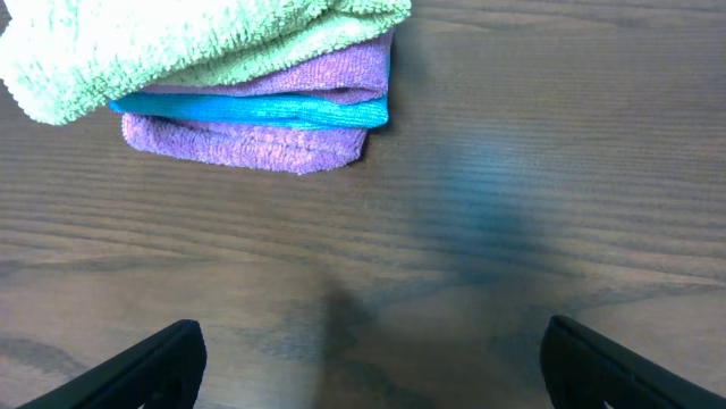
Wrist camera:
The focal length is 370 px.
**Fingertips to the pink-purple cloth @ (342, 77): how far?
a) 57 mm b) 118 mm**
b

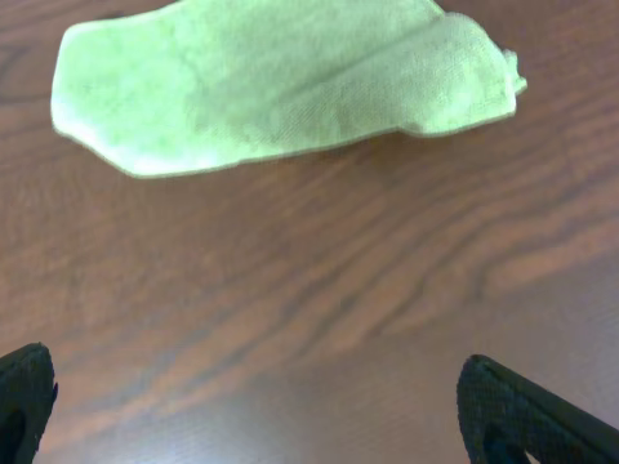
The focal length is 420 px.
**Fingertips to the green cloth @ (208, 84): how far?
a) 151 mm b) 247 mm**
b

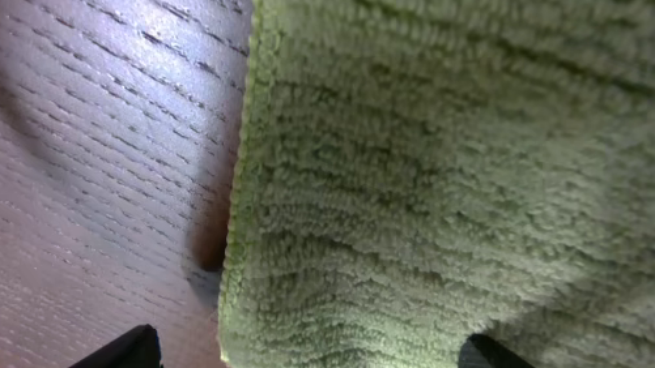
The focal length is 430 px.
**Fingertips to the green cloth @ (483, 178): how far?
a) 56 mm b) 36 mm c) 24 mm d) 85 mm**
a

